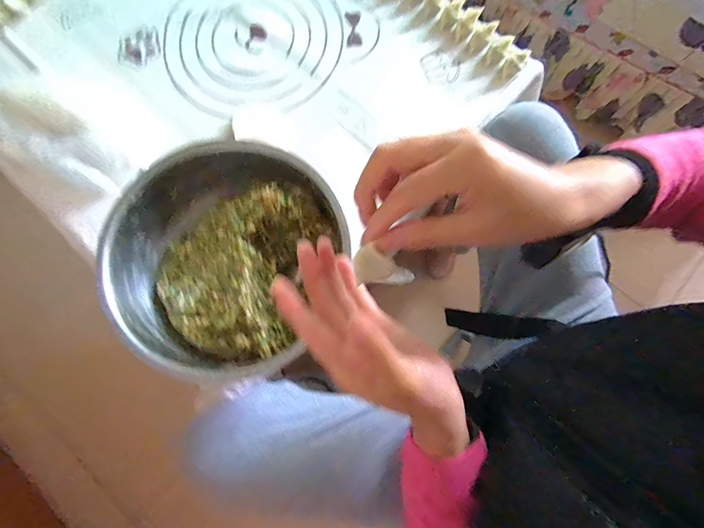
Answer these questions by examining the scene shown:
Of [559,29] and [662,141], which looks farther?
[559,29]

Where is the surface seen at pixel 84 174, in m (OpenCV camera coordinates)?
(-0.315, -0.106, 0.398)

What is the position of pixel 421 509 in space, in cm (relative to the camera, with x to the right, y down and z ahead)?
(5.8, 20.6, 28.4)

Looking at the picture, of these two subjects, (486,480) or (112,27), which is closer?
(486,480)

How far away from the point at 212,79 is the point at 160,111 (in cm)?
9.0

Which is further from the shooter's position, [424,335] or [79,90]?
[424,335]

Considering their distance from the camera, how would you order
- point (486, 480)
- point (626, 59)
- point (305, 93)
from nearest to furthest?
point (486, 480)
point (305, 93)
point (626, 59)

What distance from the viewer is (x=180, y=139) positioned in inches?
19.27

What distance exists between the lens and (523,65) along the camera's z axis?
1.595 ft

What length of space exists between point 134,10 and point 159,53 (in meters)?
0.09

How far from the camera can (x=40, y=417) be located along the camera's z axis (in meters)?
0.92

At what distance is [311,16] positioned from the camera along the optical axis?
0.52 metres

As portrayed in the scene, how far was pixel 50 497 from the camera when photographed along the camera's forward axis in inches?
32.64

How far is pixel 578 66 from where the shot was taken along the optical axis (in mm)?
869

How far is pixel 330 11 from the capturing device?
1.713 ft

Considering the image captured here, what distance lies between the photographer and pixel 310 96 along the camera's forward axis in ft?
1.61

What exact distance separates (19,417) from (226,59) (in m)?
1.07

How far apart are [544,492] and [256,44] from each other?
651mm

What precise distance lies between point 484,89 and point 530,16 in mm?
566

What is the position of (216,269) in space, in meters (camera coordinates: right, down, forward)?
(-0.156, 0.007, 0.391)

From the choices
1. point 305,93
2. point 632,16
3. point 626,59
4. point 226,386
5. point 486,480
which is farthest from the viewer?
point 626,59

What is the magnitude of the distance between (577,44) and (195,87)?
88.1cm

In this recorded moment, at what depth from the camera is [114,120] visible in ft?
1.62
